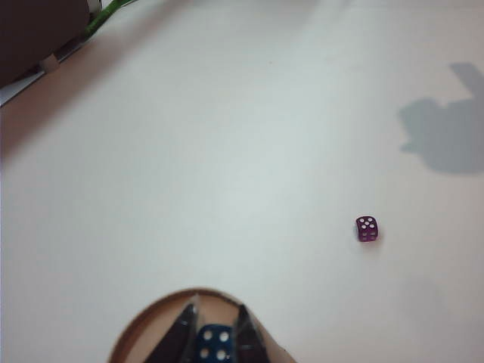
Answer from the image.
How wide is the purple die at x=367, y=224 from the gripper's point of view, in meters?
0.011 meters, roughly.

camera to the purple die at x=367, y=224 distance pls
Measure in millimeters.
It's 217 millimeters away.

